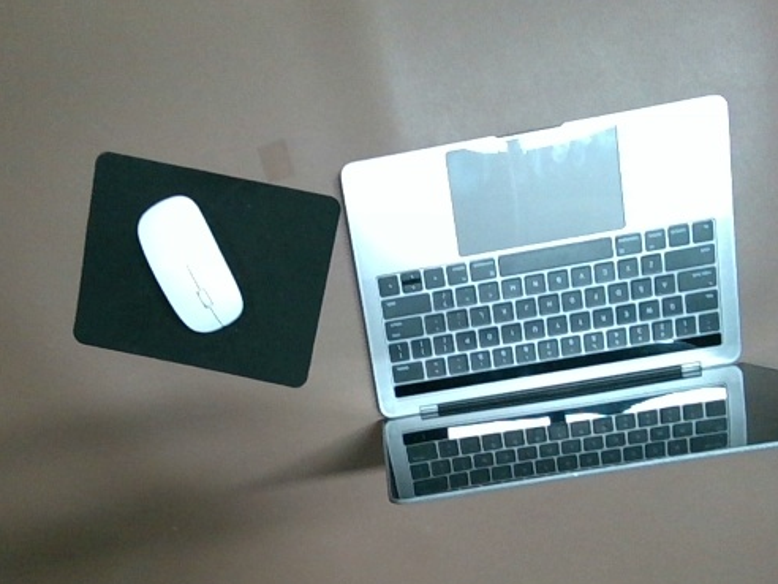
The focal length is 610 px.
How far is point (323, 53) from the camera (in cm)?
47.8
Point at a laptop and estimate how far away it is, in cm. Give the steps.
Position in the image: (549, 269)
Edge pixels: (365, 330), (734, 269)
Size in the image = sqrt((734 - 365)**2 + (330 - 269)**2) = 374 px
Actual size ~ 30.2 cm
Distance from the camera = focal length * actual size / size in the image = 610 * 30.2 / 374 = 49.3 cm
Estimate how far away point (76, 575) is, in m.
0.568
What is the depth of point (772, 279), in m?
0.495
